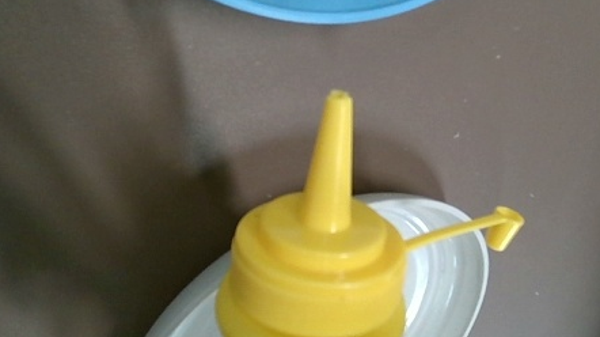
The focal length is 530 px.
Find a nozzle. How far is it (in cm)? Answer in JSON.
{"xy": [325, 212], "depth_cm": 10.6}
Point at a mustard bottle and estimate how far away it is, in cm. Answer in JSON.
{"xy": [310, 307], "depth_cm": 9.8}
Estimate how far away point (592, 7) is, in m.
0.270
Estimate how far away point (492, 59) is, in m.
0.247
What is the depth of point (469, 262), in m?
0.285
